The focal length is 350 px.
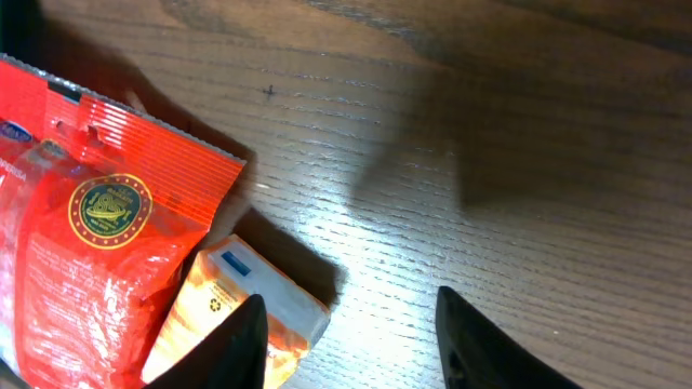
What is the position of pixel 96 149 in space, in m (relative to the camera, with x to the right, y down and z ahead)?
(-0.093, -0.016, 0.131)

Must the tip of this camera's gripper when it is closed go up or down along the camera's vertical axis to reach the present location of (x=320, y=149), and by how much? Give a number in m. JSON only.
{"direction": "up", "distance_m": 0.050}

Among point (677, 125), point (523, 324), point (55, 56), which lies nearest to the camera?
point (677, 125)

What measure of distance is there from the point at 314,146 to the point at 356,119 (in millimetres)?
18

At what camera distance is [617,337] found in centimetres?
11.5

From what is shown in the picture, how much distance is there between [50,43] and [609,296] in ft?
0.762

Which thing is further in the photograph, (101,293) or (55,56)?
(55,56)

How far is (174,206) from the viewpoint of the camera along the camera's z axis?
125 mm

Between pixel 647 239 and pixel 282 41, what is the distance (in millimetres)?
132

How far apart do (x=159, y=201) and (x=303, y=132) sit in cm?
5.7

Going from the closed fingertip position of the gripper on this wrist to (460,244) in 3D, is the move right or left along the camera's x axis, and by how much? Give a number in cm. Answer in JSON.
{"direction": "right", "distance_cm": 4.1}

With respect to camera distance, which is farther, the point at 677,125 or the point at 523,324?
the point at 523,324

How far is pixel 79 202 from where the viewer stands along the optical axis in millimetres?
125

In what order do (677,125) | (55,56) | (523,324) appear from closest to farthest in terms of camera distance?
(677,125)
(523,324)
(55,56)

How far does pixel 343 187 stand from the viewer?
0.127m

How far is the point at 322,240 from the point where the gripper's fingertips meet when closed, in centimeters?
4.4

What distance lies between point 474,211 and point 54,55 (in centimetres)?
18.0

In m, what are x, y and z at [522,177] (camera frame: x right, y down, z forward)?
(0.057, -0.005, 0.110)

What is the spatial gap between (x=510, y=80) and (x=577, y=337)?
9.0cm

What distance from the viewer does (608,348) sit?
11.7cm

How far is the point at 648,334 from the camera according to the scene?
0.369 feet

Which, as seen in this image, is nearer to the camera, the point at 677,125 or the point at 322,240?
the point at 677,125

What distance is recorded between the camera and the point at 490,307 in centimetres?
12.5

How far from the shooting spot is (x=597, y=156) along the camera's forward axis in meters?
0.103

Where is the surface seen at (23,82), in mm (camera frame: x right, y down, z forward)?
(-117, -40, 127)

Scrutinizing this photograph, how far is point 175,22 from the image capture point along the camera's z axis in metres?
0.128

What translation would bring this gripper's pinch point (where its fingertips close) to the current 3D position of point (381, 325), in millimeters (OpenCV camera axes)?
(15, 18, 44)
